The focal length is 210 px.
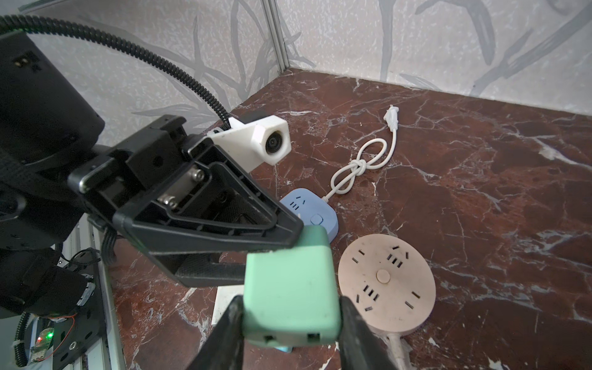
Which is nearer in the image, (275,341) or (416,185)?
(275,341)

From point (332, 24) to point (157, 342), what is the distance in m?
0.75

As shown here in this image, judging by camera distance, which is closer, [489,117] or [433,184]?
[433,184]

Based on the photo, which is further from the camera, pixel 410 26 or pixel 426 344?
pixel 410 26

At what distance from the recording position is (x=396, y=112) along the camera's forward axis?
1.342 feet

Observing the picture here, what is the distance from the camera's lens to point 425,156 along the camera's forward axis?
1.175ft

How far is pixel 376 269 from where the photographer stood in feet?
0.80

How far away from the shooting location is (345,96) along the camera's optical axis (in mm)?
538

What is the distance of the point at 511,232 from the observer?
25.5cm

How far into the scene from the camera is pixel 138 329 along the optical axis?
0.31 meters

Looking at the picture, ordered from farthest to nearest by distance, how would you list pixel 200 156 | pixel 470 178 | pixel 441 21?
1. pixel 441 21
2. pixel 470 178
3. pixel 200 156

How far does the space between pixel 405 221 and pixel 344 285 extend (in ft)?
0.43

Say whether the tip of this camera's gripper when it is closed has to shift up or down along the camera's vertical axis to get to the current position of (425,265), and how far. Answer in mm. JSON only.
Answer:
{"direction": "down", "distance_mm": 32}

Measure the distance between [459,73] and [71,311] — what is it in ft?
2.72

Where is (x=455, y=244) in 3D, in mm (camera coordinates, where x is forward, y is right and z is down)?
(264, 212, 69)

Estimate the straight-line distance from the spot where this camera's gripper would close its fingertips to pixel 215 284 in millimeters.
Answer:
54

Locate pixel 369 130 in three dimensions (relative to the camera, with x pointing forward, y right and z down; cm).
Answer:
(43.5, 16.9, -11.0)

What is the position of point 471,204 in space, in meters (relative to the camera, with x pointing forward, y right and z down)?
(0.289, 0.254, 0.023)

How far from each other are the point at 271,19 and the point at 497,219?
776mm

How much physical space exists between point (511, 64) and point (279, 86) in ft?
1.75

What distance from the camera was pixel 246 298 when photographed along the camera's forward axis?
0.283 ft

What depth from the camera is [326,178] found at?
0.39 m

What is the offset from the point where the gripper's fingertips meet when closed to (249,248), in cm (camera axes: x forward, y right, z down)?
(0.4, -1.7, -2.3)

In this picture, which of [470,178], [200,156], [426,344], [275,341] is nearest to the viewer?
[275,341]

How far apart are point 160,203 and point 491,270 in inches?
13.20

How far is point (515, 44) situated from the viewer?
0.36 m

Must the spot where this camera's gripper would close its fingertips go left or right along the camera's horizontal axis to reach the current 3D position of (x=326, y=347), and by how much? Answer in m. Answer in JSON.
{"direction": "right", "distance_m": 0.045}
